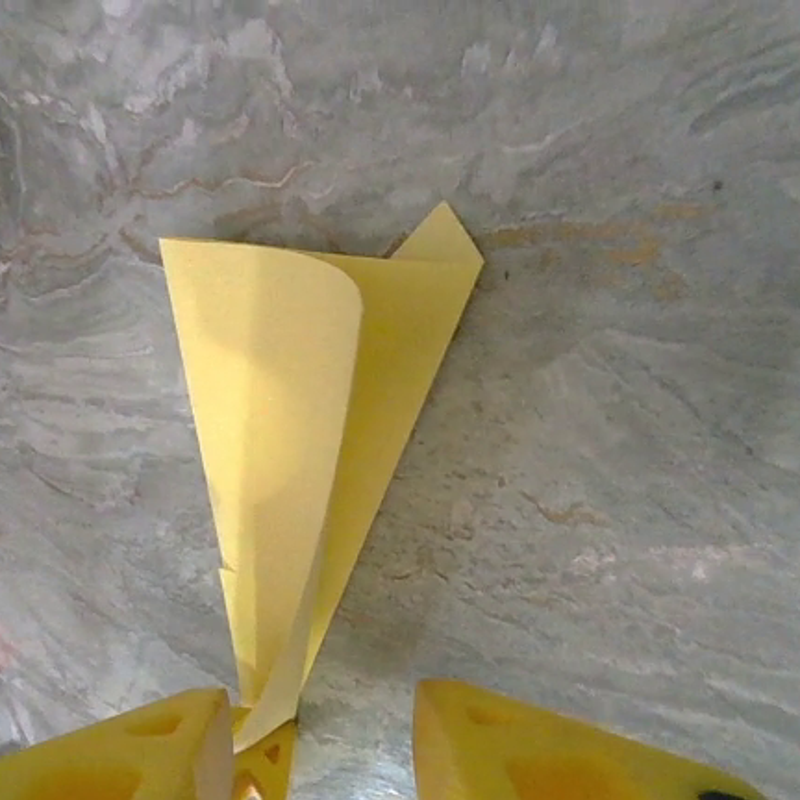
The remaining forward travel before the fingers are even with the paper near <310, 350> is 8.1 cm.
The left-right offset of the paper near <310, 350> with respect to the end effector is 0.2 cm to the left.
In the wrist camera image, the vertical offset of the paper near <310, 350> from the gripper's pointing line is 2.3 cm up.
